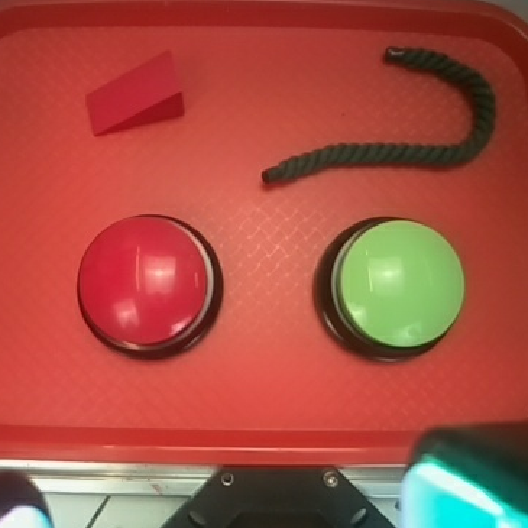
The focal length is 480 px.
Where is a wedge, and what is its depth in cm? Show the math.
Location: (138, 96)
Opposite edges: (128, 71), (140, 125)
Span in pixels = √((140 − 128)² + (125 − 71)²) = 55 px
Physical span ≈ 3.3 cm
Distance = focal length × physical span ÷ span in pixels = 480 × 3.3 ÷ 55 = 28.8 cm
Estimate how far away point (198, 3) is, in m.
0.302
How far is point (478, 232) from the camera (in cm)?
30.9
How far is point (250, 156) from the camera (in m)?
0.306
